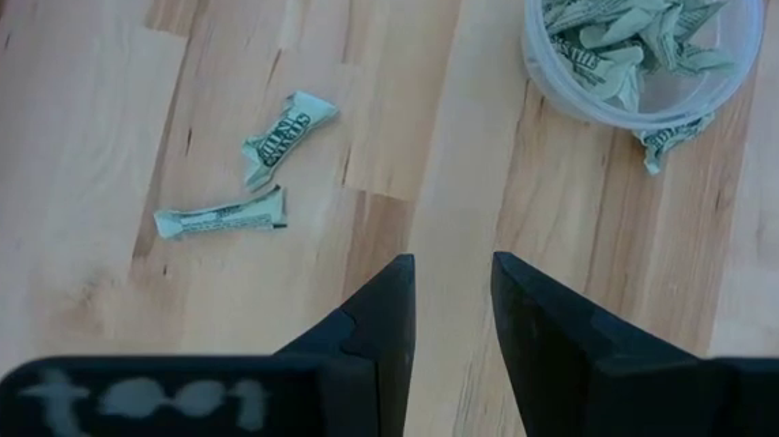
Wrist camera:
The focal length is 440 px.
end-effector offset to the cup at (644, 30): 9 centimetres to the right, 6 centimetres up, 11 centimetres forward
